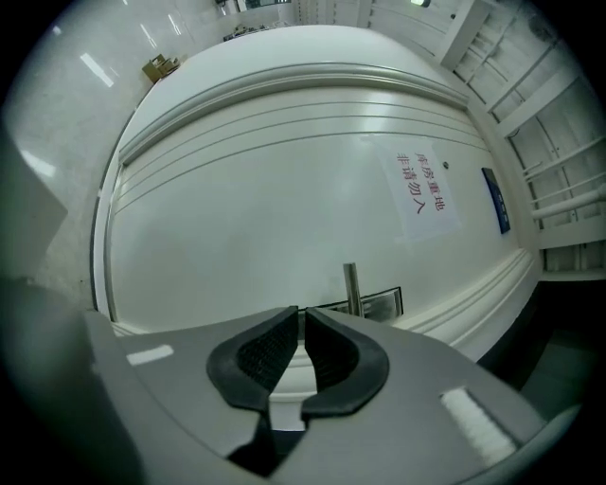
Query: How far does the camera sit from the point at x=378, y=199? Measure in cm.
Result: Depth: 33.0 centimeters.
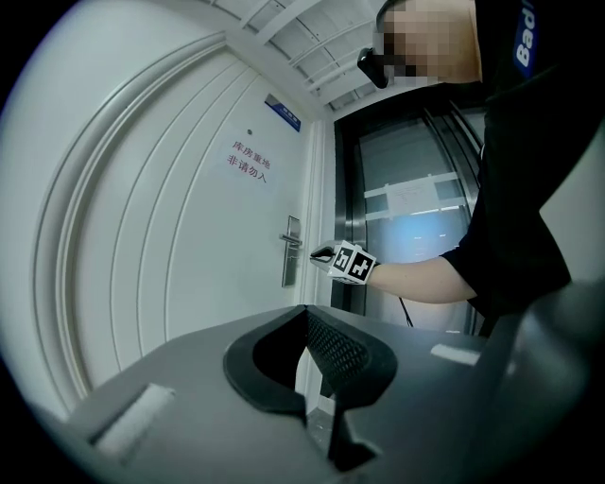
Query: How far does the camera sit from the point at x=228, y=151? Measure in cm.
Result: Depth: 48.1 centimeters.
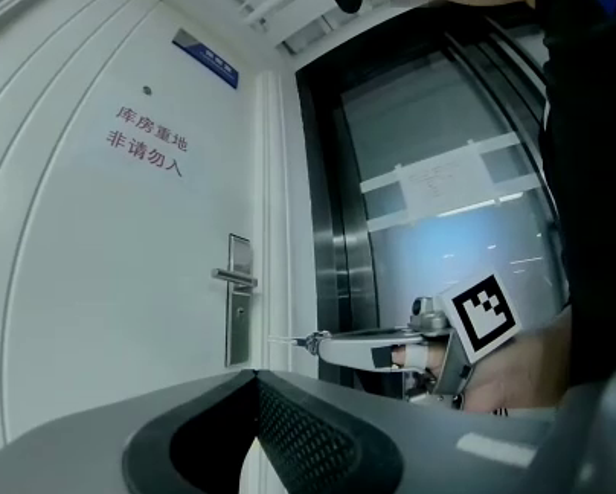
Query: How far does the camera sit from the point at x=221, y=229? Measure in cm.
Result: Depth: 57.7 centimeters.
